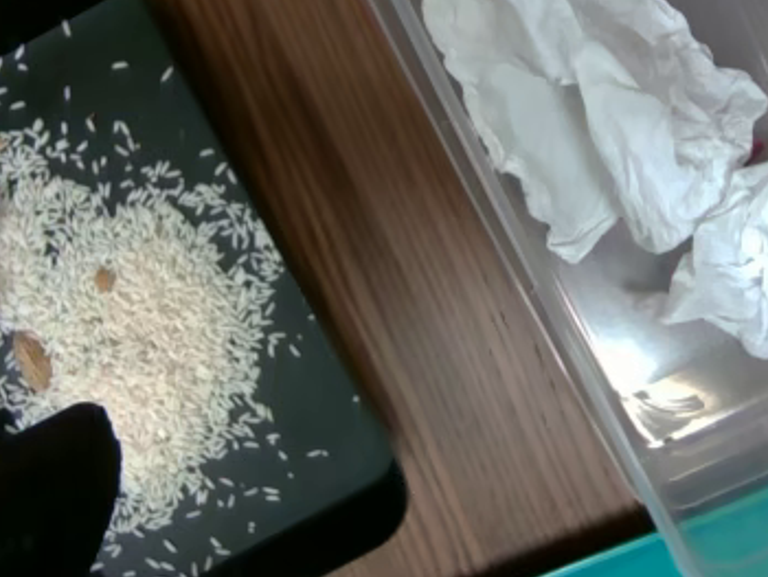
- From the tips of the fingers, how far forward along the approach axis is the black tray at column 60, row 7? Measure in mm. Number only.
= 239
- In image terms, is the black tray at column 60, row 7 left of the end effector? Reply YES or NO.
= YES.
